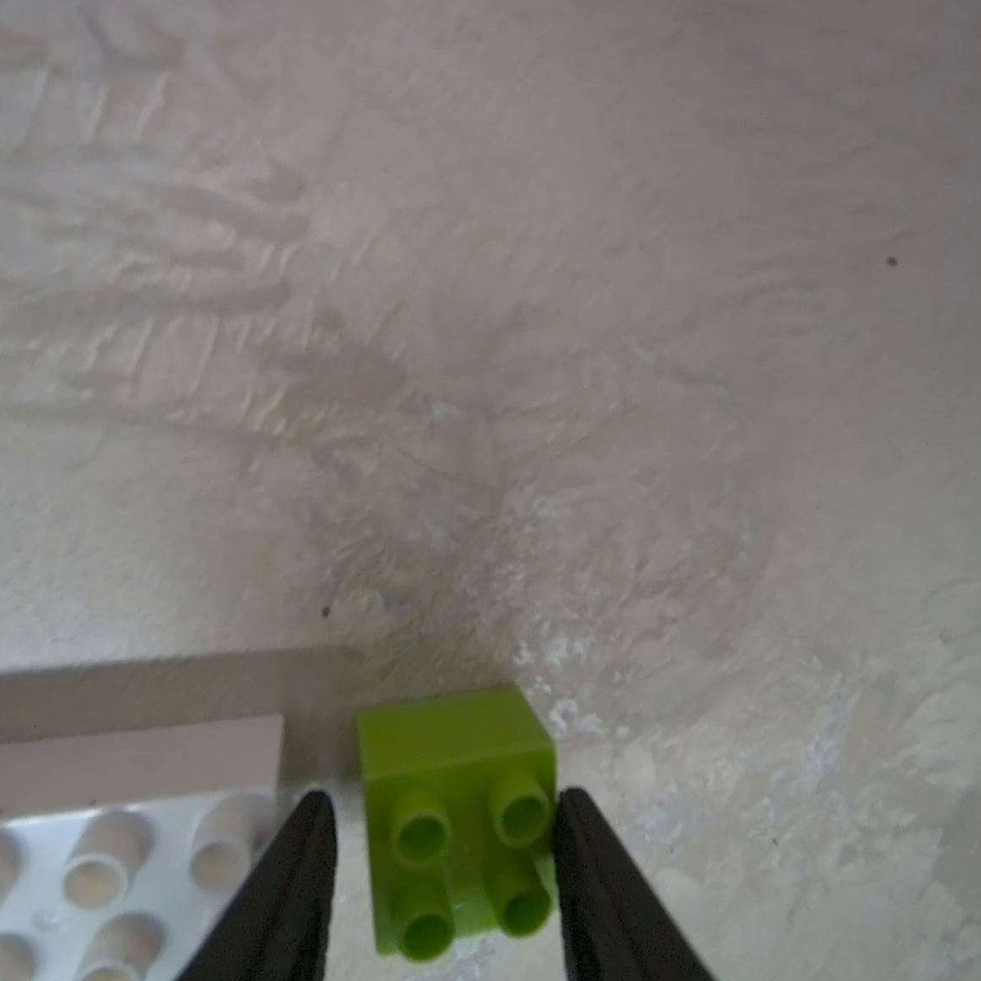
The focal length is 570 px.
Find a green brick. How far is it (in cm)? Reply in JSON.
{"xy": [456, 756], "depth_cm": 8.8}
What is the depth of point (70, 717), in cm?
9.6
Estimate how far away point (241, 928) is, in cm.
6.7
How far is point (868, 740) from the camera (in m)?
0.139
